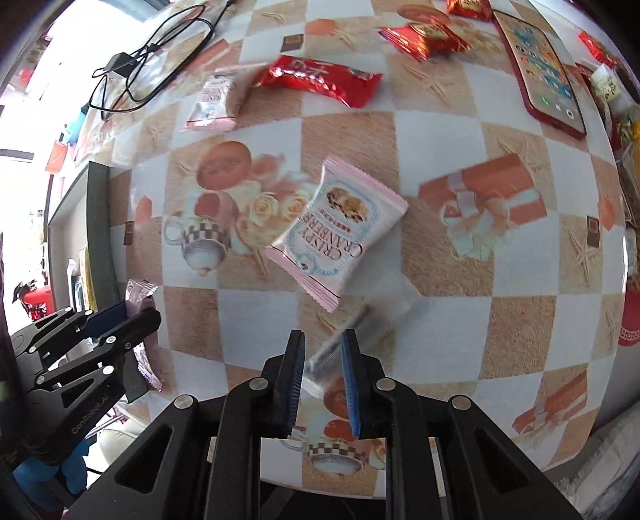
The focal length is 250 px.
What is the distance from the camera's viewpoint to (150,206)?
22.2 centimetres

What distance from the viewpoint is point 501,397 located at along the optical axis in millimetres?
159

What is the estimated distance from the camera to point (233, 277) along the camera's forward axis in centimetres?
20.1

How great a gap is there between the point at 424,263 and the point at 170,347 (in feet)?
0.869

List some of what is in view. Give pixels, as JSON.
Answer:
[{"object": "clear sachet", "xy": [360, 332]}]

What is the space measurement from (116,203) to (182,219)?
0.495ft

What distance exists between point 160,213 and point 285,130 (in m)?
0.156

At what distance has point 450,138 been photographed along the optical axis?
0.502 feet

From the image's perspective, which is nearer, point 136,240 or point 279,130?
point 279,130

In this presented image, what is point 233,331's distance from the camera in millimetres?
207

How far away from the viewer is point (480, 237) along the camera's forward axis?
0.144m

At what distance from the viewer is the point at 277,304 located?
0.191m

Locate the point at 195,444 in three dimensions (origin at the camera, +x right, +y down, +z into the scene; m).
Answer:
(-0.035, 0.047, 0.051)

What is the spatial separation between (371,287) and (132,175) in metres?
0.313

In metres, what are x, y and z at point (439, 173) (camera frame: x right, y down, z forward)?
(0.091, -0.077, 0.159)

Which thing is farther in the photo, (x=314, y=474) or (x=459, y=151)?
(x=314, y=474)

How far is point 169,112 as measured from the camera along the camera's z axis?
20.8 cm
